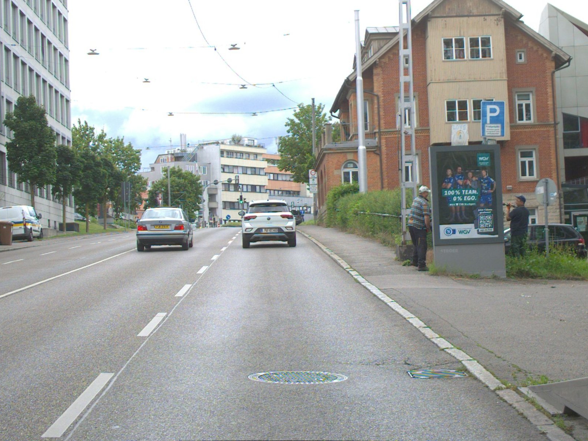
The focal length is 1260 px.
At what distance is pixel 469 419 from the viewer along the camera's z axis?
8988mm

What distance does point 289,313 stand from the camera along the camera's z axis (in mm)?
17268

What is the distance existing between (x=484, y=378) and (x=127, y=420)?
344 centimetres

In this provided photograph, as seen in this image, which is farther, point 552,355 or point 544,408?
point 552,355

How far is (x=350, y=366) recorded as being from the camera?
11703 mm

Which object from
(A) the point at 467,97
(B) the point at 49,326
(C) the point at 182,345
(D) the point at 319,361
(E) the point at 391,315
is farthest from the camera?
(A) the point at 467,97

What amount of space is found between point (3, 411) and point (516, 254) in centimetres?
1698

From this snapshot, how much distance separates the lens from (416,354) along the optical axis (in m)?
12.7

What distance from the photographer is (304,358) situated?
40.6 feet

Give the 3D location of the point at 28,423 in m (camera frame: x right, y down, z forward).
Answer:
(-1.82, 1.38, 8.60)

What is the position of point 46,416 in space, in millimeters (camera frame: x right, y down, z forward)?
(-1745, 1371, 8866)

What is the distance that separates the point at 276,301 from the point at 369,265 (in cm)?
912

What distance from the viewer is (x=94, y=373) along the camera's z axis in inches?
442

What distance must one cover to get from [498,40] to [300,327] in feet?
198

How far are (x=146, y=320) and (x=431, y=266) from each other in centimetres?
1057

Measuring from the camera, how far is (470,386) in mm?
10576

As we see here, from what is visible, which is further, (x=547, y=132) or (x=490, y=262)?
(x=547, y=132)

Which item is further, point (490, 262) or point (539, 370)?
point (490, 262)

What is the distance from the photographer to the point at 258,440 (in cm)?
813

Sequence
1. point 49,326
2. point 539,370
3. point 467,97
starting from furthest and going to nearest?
point 467,97, point 49,326, point 539,370

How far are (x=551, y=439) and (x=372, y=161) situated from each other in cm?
5133

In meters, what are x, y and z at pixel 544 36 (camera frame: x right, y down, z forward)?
(14.38, -10.51, 72.56)

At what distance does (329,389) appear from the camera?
1011 cm
